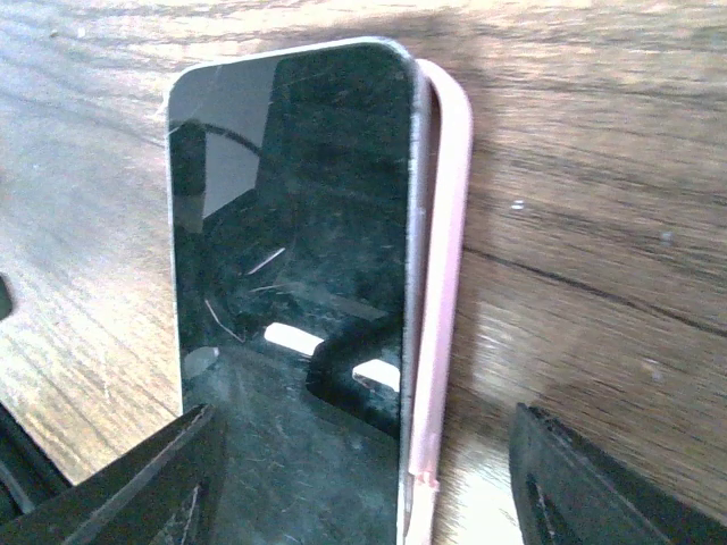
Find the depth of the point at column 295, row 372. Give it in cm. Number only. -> 11.1
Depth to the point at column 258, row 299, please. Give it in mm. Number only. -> 114
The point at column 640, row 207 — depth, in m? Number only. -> 0.082
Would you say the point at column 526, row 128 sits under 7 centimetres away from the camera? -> no
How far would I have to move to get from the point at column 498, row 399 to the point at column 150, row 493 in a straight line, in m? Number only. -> 0.072
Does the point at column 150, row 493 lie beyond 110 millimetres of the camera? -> no
